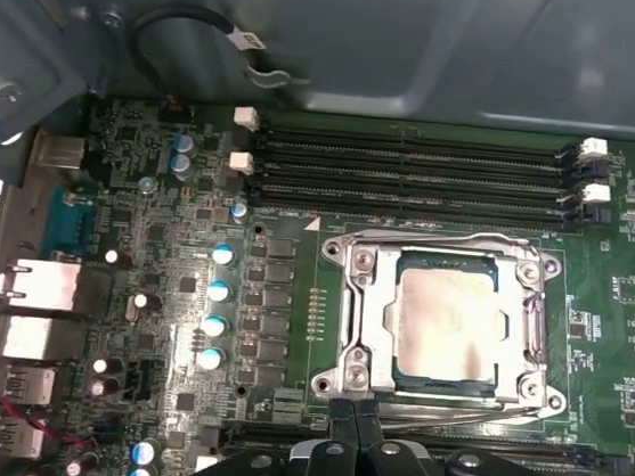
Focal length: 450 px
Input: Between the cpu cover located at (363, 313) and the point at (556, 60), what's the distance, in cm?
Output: Just about 11.8 cm.
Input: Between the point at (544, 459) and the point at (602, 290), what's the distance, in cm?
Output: Just about 7.5 cm.
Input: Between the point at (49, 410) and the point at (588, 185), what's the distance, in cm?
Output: Just about 22.9 cm.
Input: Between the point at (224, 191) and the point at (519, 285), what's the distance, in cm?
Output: Just about 13.0 cm.
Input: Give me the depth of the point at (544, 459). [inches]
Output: Close to 6.7 in.
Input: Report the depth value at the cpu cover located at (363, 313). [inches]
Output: 7.1 in or so.
